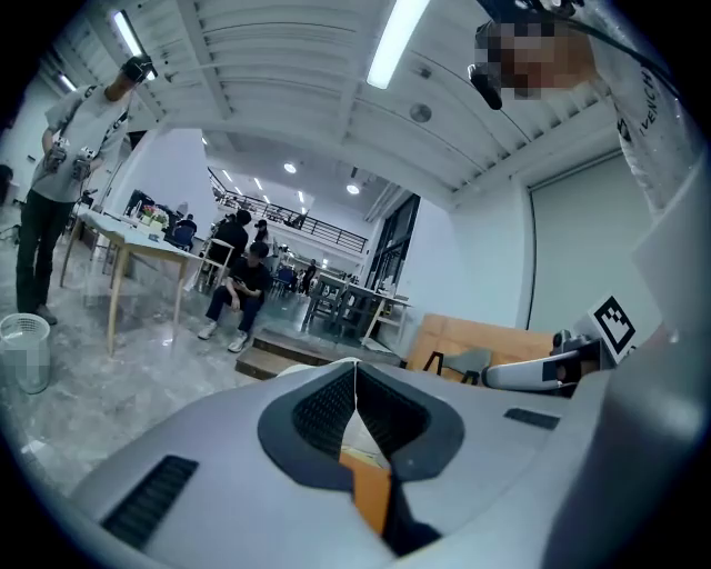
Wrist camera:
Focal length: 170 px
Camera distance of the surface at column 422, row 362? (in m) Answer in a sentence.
The surface at column 422, row 362 sits 1.75 m from the camera.

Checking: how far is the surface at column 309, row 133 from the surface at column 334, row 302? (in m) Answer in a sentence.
The straight-line distance between the surface at column 309, row 133 and the surface at column 334, row 302 is 2.35 m.

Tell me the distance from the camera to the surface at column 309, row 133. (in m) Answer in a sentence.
From the look of it, the surface at column 309, row 133 is 1.76 m from the camera.

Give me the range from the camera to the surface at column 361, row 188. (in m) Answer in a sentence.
The distance from the camera to the surface at column 361, row 188 is 5.85 m.

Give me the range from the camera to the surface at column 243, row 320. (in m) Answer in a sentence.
From the viewpoint of this photo, the surface at column 243, row 320 is 1.42 m away.

